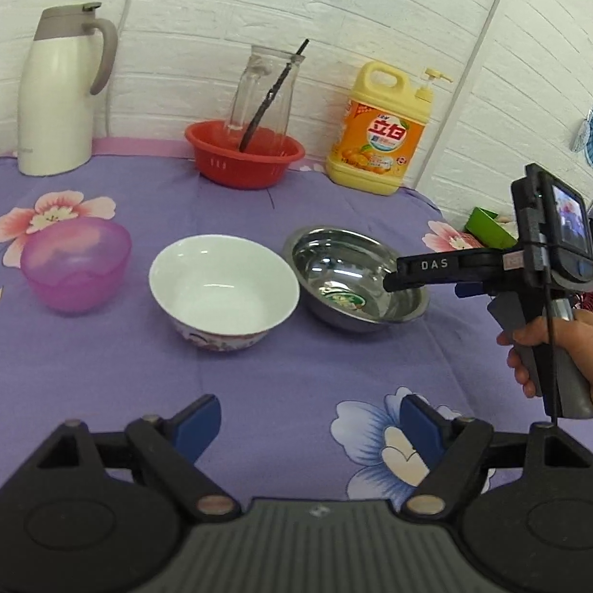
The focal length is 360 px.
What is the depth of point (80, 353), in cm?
22.1
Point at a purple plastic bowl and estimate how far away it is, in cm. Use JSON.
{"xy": [74, 261], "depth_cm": 27.2}
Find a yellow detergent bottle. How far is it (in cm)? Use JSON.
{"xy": [384, 120], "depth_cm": 53.3}
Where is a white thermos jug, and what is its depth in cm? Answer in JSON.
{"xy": [64, 76], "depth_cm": 30.2}
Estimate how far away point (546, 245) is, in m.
0.203
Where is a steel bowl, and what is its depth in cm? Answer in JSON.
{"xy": [339, 265], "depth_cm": 36.6}
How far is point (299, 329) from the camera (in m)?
0.316
